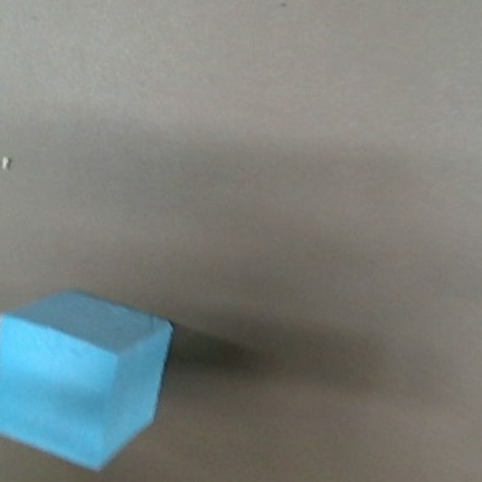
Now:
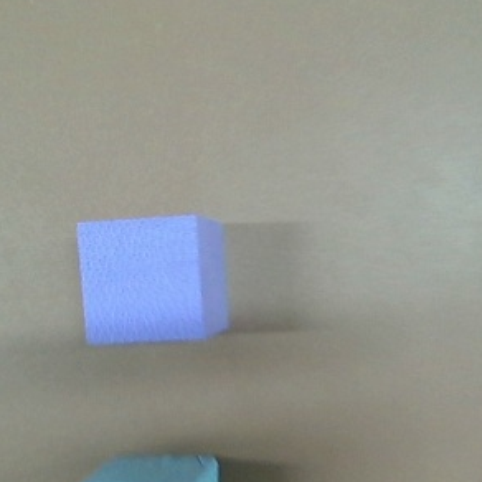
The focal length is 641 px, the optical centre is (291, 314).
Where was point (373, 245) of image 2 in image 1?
out of view
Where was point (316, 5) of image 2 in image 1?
out of view
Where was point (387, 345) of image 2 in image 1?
out of view
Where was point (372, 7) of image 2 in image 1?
out of view
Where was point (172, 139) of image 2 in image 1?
out of view
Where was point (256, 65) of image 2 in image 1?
out of view
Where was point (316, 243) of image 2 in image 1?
out of view
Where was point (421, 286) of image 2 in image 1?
out of view
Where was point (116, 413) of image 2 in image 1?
out of view
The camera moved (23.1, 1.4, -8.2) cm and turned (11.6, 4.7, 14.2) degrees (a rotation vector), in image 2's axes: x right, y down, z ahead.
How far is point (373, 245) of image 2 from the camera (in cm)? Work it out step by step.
In image 1: out of view, so can't triangulate
Estimated depth ~ 34.8 cm
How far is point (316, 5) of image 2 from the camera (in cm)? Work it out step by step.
In image 1: out of view, so can't triangulate
Estimated depth ~ 34.1 cm
